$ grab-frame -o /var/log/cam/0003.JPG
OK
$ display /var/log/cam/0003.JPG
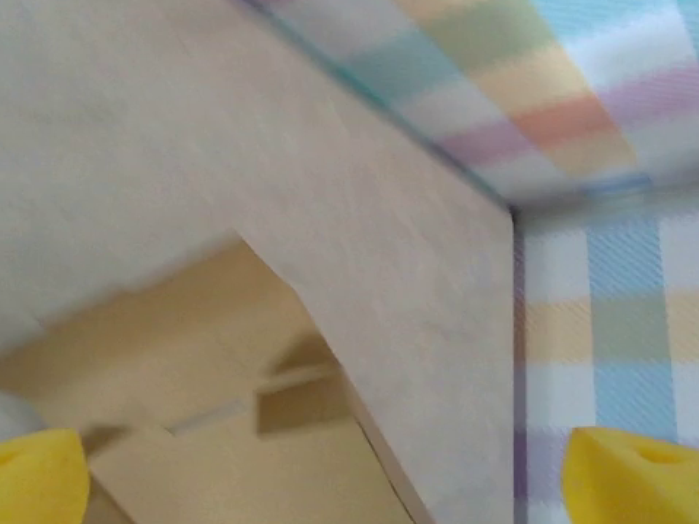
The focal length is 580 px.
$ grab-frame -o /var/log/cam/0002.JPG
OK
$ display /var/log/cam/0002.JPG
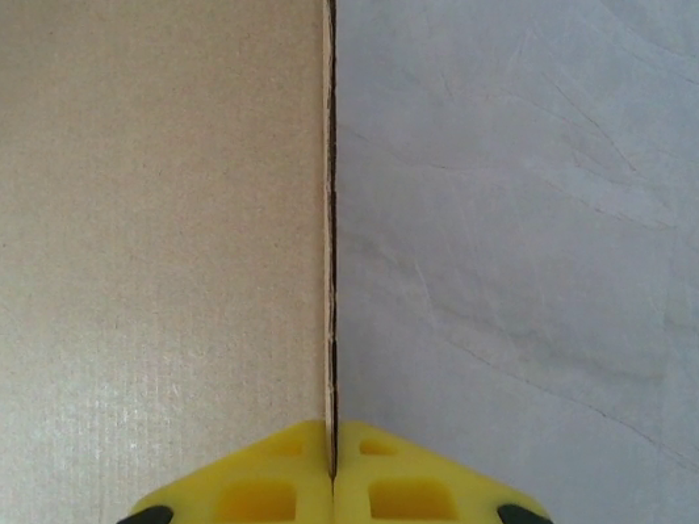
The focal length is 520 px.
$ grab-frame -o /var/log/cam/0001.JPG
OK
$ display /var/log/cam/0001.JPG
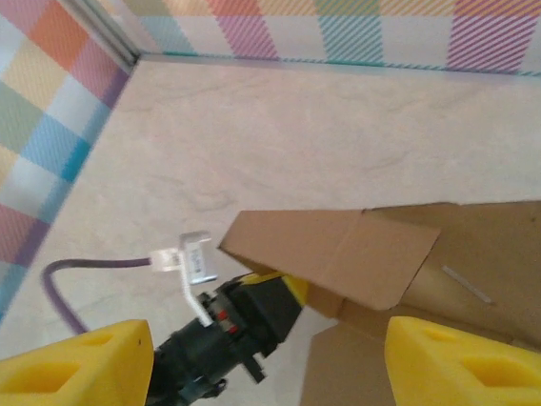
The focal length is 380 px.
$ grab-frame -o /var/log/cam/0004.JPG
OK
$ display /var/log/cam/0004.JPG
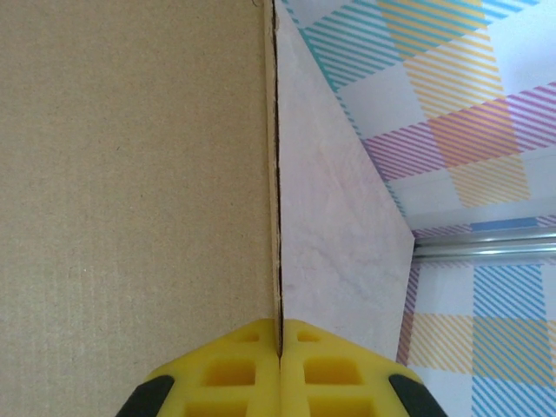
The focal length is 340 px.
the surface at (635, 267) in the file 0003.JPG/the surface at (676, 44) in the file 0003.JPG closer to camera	the surface at (676, 44) in the file 0003.JPG
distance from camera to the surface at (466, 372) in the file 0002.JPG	0.199 m
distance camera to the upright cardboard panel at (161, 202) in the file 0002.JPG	0.147 m
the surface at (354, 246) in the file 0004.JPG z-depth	0.413 m
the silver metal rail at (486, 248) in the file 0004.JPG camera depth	0.548 m
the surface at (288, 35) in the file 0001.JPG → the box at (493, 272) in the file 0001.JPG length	0.520 m
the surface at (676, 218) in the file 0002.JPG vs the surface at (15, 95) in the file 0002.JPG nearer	the surface at (15, 95) in the file 0002.JPG
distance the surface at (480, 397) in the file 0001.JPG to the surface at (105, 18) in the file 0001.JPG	0.807 m
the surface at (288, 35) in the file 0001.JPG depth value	0.578 m
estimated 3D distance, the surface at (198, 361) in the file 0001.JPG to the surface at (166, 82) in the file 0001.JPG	0.538 m
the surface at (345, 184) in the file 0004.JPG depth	0.417 m
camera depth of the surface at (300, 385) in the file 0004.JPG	0.061 m
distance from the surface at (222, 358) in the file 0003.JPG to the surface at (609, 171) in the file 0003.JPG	0.628 m
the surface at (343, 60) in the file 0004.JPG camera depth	0.421 m
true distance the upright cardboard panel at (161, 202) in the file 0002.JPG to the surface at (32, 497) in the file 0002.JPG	0.100 m
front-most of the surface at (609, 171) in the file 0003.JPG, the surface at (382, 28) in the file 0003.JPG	the surface at (382, 28) in the file 0003.JPG
